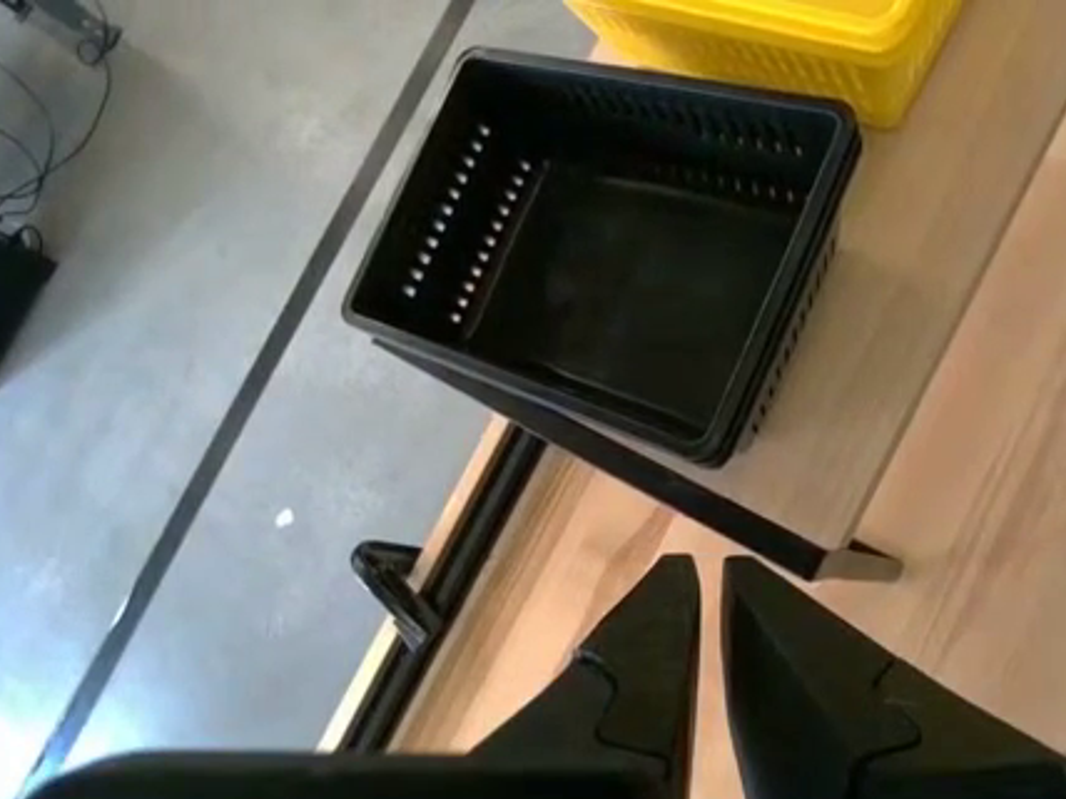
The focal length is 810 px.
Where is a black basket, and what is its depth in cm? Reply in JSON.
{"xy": [606, 245], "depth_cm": 33.9}
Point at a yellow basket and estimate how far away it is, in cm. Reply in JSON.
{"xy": [833, 48], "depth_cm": 26.1}
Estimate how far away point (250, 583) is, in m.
1.723
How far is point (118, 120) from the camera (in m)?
2.323
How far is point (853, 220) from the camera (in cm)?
29.3
